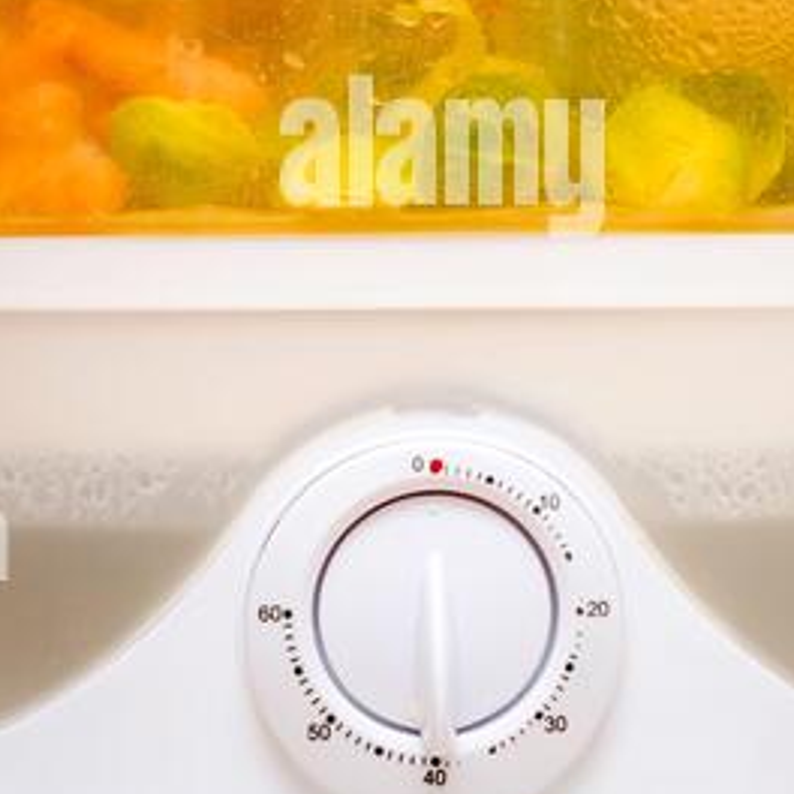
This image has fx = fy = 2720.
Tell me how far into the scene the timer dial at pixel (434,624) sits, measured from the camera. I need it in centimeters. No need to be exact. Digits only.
47
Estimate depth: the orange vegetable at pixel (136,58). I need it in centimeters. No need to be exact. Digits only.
50
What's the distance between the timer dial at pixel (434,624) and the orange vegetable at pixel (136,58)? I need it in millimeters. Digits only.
117
